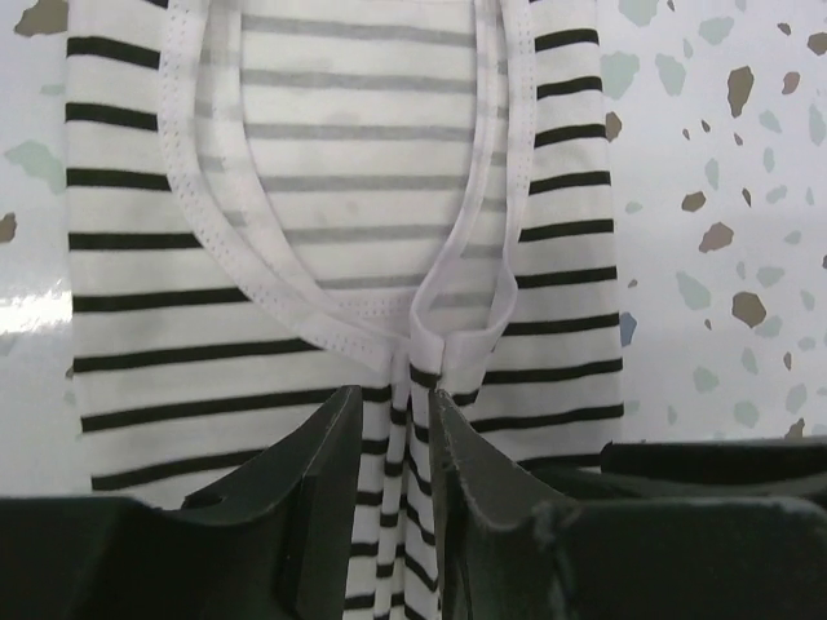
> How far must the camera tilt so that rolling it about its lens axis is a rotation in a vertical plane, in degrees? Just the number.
75
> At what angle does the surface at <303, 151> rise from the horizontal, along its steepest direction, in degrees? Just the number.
0
